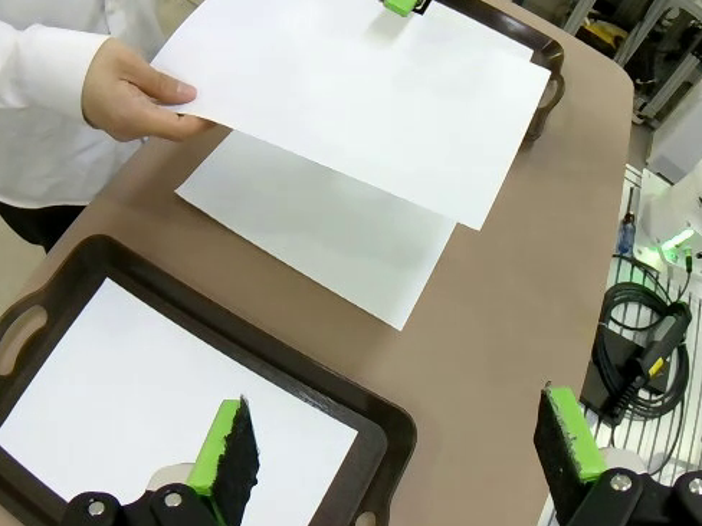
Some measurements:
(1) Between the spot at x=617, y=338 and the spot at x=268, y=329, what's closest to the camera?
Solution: the spot at x=268, y=329
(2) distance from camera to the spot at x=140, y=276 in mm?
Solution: ~506 mm
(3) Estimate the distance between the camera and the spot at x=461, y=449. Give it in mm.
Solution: ~506 mm
